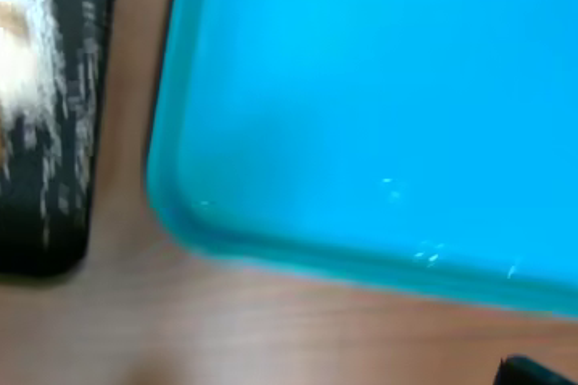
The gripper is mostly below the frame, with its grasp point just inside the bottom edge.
Operator: The teal tray located at <456, 116>: nearer than 0.1 m to the end effector's fingertips?
Robot: no
